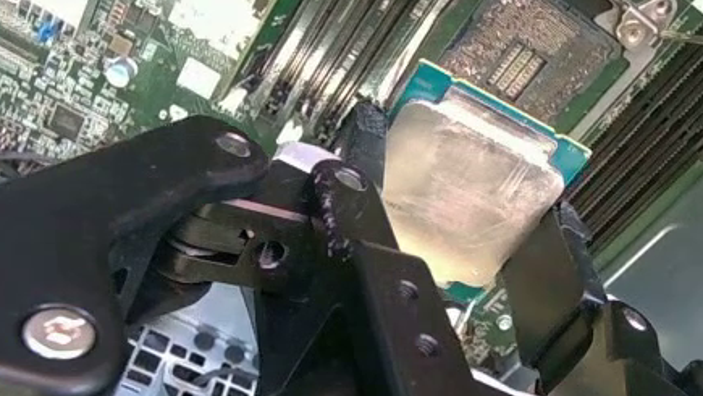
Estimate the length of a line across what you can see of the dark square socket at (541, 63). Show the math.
Physical size ~ 5.0 cm
Opposite edges: (475, 11), (581, 94)
Apparent size = sqrt((581 - 475)**2 + (94 - 11)**2) = 135 px
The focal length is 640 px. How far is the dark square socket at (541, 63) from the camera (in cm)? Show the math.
Depth = focal length * physical size / apparent size = 640 * 5.0 / 135 = 23.7 cm
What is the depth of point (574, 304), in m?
0.126
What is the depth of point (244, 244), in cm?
10.4
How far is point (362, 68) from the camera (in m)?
0.232
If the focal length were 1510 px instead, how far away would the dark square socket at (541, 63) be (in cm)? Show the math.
Depth = focal length * physical size / apparent size = 1510 * 5.0 / 135 = 55.9 cm
